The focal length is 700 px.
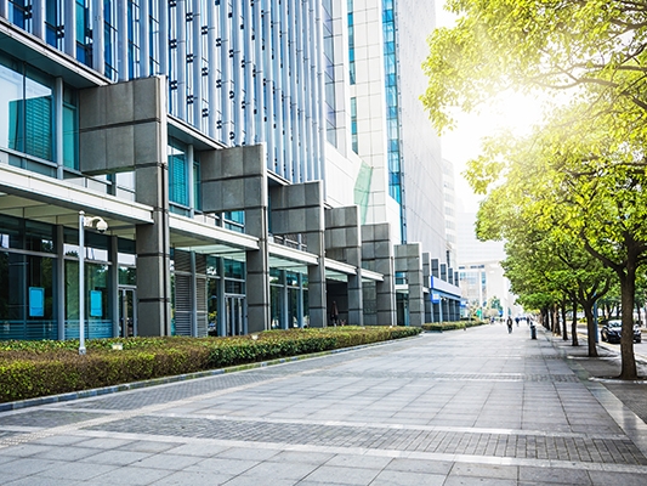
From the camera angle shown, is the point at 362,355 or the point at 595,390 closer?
the point at 595,390

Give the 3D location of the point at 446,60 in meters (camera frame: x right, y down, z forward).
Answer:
(1.94, -2.89, 11.13)

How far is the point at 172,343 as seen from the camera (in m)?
20.0

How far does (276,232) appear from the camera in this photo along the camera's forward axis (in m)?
39.6

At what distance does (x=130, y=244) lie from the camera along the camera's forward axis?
2761 cm

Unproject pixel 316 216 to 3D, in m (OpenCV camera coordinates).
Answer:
(-0.41, -1.45, 38.62)

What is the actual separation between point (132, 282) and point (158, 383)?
12.2 m

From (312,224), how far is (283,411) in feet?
89.5

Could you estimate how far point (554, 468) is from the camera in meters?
7.47

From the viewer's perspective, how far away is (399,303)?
7905 cm

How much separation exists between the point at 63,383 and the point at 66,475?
6.76 meters

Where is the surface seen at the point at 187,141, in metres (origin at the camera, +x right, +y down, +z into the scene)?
(-5.94, -4.42, 30.15)

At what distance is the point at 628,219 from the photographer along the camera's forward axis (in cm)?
1601

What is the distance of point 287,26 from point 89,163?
25.0 meters

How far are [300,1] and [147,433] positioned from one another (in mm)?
43500

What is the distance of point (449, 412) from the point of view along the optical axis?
1174 centimetres

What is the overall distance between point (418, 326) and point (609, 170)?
53.3 metres

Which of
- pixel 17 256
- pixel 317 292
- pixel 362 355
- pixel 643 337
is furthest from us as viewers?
pixel 643 337

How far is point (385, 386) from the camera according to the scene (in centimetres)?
1574

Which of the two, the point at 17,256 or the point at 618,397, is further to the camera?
the point at 17,256

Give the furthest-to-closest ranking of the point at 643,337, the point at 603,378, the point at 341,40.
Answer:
the point at 341,40 > the point at 643,337 > the point at 603,378

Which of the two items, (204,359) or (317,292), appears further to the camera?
(317,292)

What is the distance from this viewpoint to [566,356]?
27.5m
